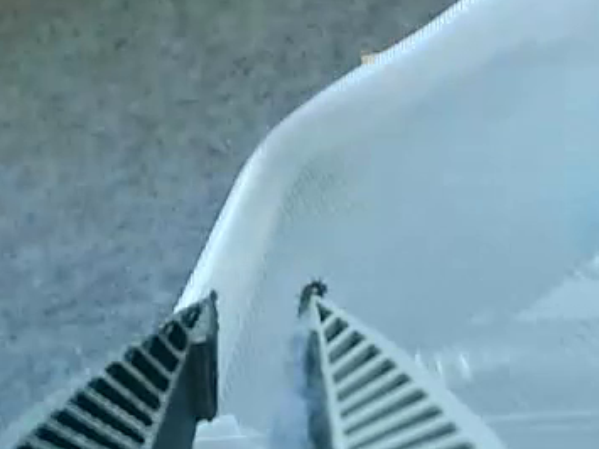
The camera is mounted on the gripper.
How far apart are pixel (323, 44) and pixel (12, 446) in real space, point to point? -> I'd say 26.2 cm.
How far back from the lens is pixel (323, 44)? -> Depth: 32.8 cm.
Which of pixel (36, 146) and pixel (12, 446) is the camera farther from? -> Pixel (36, 146) is further.
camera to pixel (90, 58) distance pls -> I'd say 35.9 cm.
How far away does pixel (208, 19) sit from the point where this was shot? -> Somewhere near 35.5 cm.
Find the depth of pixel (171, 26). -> Around 36.0 cm.
